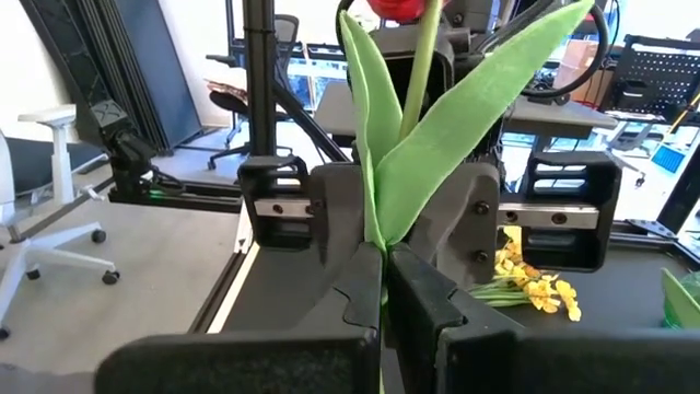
- lens-to-pixel x=494, y=187 distance (centimeters): 14
- larger camera distance pixel x=502, y=216 or pixel x=172, y=212: pixel x=172, y=212
- range pixel x=38, y=74 to pixel x=502, y=216 (centimeters): 291
- camera depth of pixel x=639, y=271 (centimeters): 57
